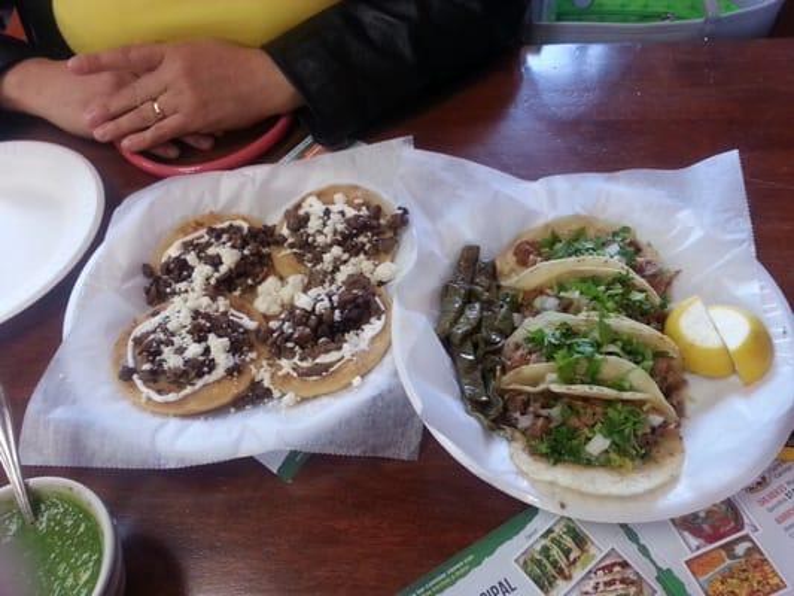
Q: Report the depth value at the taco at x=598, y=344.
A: Roughly 0.732 m.
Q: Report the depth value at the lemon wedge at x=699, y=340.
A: Roughly 0.721 m.
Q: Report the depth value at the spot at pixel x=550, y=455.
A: Roughly 0.690 m.
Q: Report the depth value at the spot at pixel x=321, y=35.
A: Roughly 0.887 m.
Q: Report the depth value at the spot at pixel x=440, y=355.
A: Roughly 0.746 m.
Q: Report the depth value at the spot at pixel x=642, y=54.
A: Roughly 0.927 m.
